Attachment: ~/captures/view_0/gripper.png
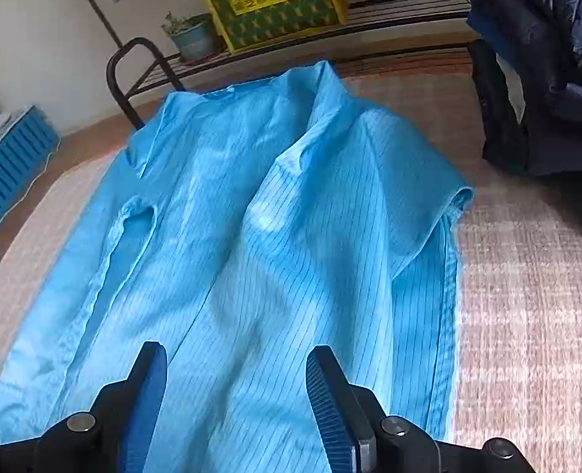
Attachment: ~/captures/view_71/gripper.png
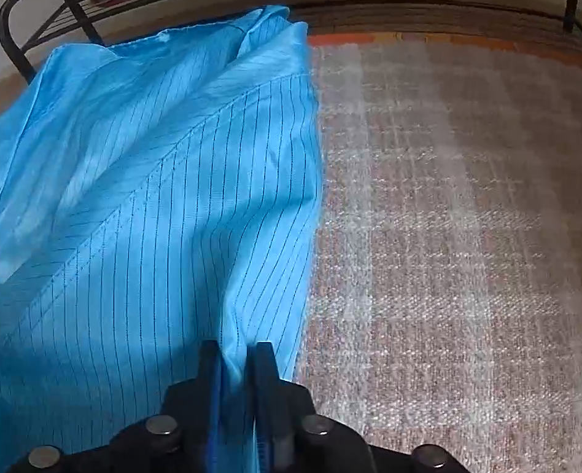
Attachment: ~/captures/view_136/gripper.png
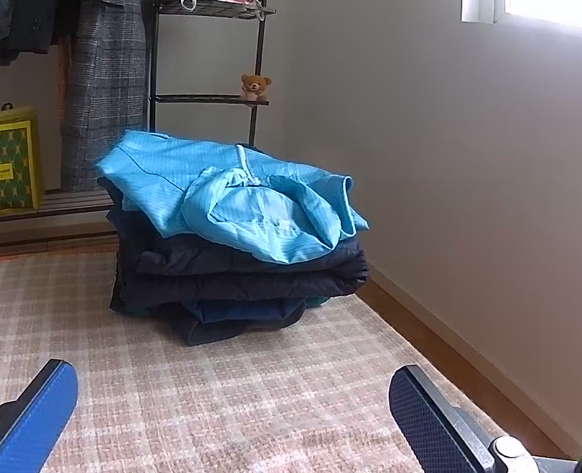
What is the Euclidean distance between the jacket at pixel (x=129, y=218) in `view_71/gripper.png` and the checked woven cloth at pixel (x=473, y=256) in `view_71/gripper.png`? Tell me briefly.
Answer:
That's roughly 13.3 centimetres.
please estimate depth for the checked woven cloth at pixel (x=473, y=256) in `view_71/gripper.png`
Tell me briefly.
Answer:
Looks like 14.0 centimetres.
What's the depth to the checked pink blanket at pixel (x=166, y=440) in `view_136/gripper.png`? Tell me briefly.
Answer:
Maybe 28.7 centimetres.
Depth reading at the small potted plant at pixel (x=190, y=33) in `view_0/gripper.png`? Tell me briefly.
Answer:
92.6 centimetres, roughly.
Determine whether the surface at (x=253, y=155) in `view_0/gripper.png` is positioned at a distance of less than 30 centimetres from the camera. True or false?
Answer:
False
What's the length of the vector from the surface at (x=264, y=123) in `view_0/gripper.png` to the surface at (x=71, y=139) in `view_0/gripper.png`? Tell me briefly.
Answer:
About 174.6 centimetres.
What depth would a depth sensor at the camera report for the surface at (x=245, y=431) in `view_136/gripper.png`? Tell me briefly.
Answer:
The depth is 31.5 centimetres.
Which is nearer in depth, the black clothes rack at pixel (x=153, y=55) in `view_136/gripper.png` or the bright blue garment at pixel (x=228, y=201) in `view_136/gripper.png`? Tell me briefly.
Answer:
The bright blue garment, it seems.
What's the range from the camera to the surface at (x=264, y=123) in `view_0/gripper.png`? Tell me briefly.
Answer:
About 44.3 centimetres from the camera.
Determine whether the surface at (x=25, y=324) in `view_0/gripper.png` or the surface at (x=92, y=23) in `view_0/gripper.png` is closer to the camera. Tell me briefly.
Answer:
Going with the surface at (x=25, y=324) in `view_0/gripper.png`.
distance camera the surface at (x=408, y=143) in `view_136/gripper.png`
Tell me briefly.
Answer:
That's 110.2 centimetres.
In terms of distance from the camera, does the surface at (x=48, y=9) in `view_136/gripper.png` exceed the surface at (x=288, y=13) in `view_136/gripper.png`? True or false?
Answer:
False
